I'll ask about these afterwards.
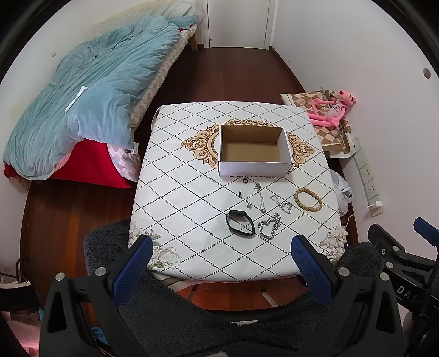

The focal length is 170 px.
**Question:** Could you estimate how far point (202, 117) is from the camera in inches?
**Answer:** 20.8

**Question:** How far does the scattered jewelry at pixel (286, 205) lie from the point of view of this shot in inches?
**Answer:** 15.8

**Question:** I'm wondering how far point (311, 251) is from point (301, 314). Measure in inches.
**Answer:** 11.2

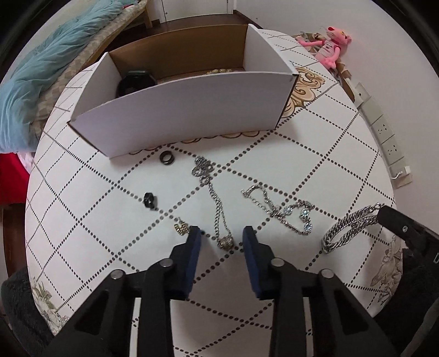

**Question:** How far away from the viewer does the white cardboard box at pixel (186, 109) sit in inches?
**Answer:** 4.4

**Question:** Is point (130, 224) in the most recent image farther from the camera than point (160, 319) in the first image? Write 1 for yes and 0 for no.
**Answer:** 0

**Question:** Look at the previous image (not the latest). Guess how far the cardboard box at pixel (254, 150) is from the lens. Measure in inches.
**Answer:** 18.4

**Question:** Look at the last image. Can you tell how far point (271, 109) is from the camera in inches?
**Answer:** 4.9

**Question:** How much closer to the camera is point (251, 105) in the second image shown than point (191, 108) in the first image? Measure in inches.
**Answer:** 16.9

